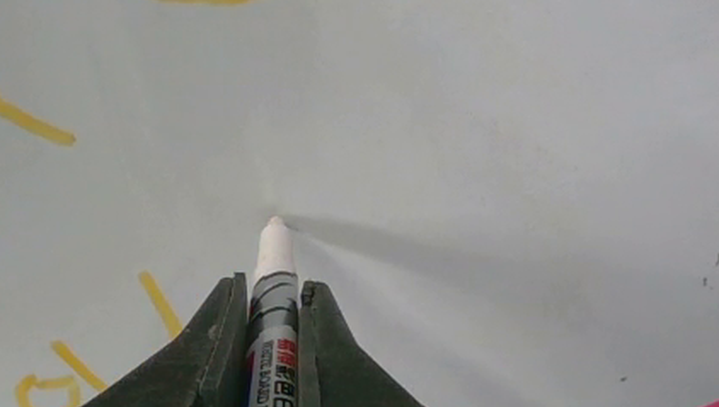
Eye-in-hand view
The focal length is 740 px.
(1) how far away is the white marker @ 271,380 from the camera in this shot
A: 0.113 m
B: 0.054 m
Solution: A
(2) how far away is the bare white board @ 592,55 from the camera in this shot
A: 0.104 m
B: 0.183 m
C: 0.059 m
Solution: B
(3) how far away is the spot at pixel 229,172 from the camera in this shot
A: 0.086 m
B: 0.395 m
C: 0.184 m
D: 0.849 m
Solution: C
(4) how far away is the spot at pixel 230,256 from the camera in this shot
A: 0.197 m
B: 0.287 m
C: 0.421 m
D: 0.615 m
Solution: A
(5) how far away is the spot at pixel 469,155 from the camera in this shot
A: 0.090 m
B: 0.192 m
C: 0.042 m
D: 0.020 m
Solution: B
(6) how far away is the spot at pixel 551,128 from the camera in this shot
A: 0.191 m
B: 0.130 m
C: 0.088 m
D: 0.283 m
Solution: A
(7) How far back from the lens is the spot at pixel 646,38?
A: 0.058 m
B: 0.103 m
C: 0.033 m
D: 0.183 m
Solution: D
(8) If you stretched a string from the white marker @ 271,380 straight to the bare white board @ 592,55, how long would it be?
A: 0.117 m
B: 0.066 m
Solution: A
